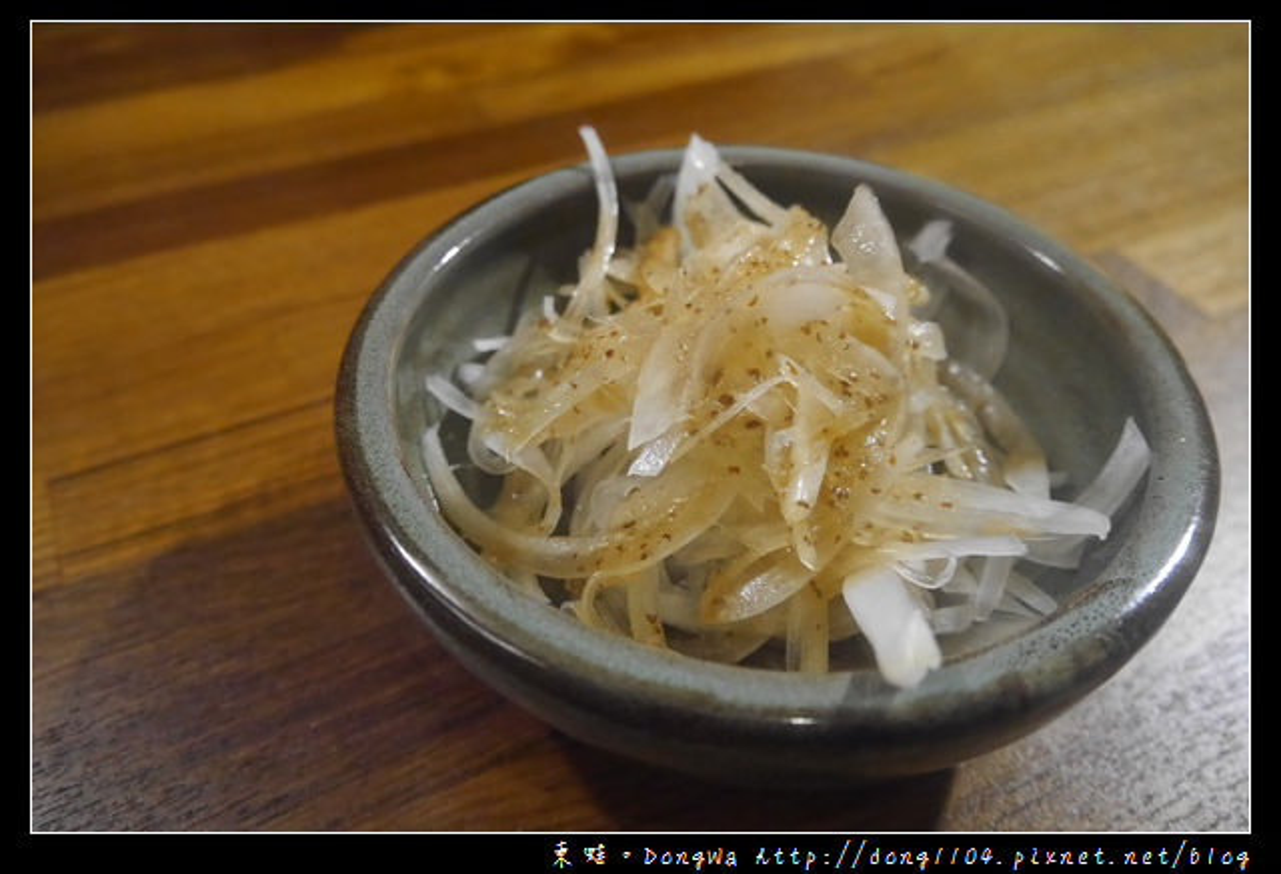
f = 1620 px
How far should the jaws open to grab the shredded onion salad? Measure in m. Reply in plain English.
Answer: The span of the shredded onion salad from edge to edge is 0.090 m.
